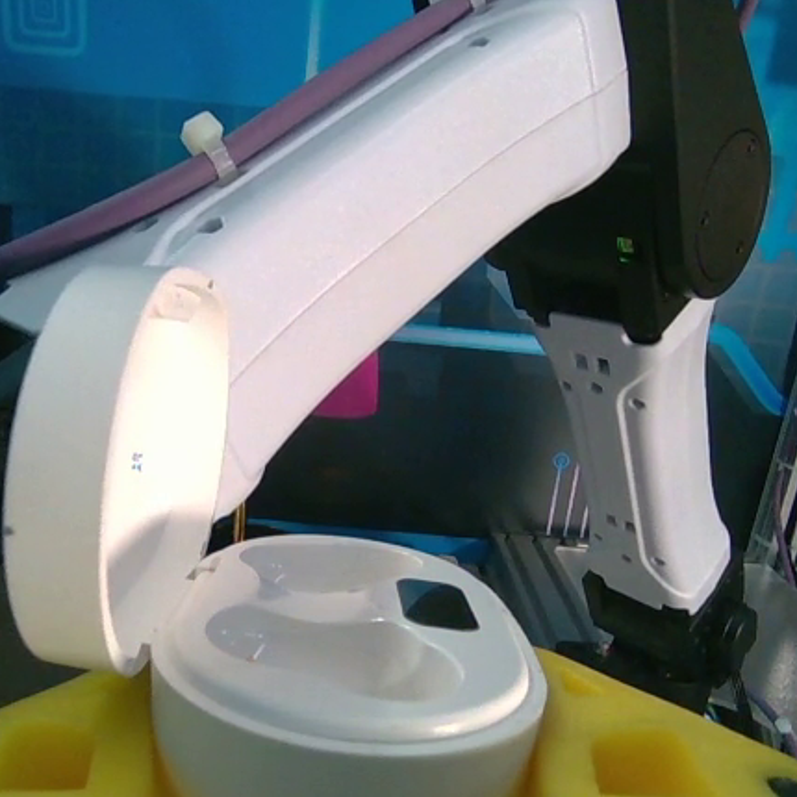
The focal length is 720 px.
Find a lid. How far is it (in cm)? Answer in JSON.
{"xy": [86, 475], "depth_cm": 6.0}
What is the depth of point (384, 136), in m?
0.173
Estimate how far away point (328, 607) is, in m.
0.081
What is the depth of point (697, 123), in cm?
22.4
